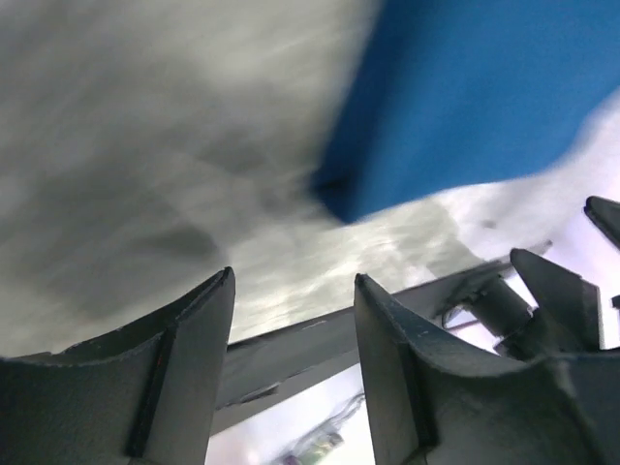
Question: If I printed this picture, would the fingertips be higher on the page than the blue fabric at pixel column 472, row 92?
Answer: No.

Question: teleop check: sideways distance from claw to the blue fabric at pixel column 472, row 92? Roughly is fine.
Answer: Around 7 centimetres right.

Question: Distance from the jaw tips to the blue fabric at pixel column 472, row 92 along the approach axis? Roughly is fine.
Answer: 5 centimetres more.

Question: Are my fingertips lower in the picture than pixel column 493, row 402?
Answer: No.

